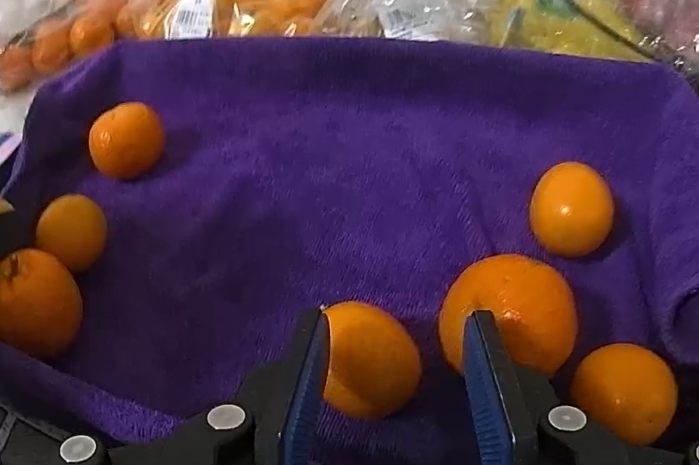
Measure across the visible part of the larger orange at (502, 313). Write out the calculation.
Real size ≈ 4.1 cm
Opposite edges: (440, 311), (578, 317)
Size in pixels = √((578 - 440)² + (317 - 311)²) = 138 px
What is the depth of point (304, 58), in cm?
25.4
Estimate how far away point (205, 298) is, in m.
0.178
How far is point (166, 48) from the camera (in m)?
0.268
